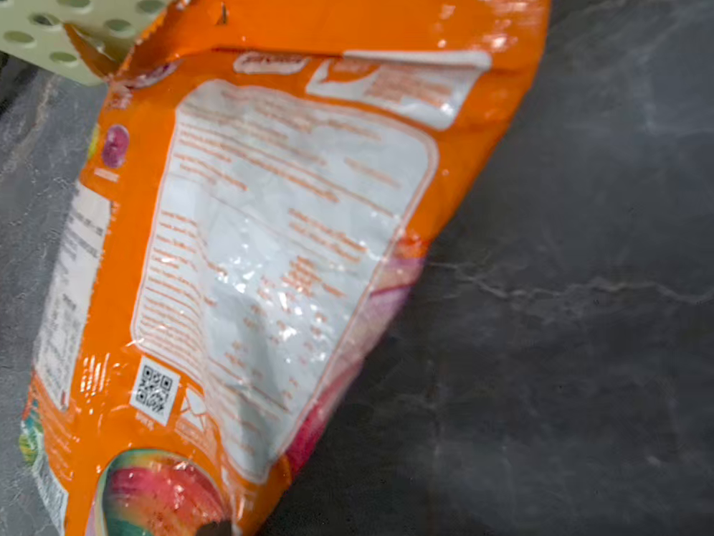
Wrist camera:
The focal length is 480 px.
* **the point at (x=36, y=371) depth (inches):** 5
* **the point at (x=508, y=241) distance to camera (inches):** 4
* **front-most of the point at (x=119, y=103), the point at (x=653, y=438):** point at (x=653, y=438)
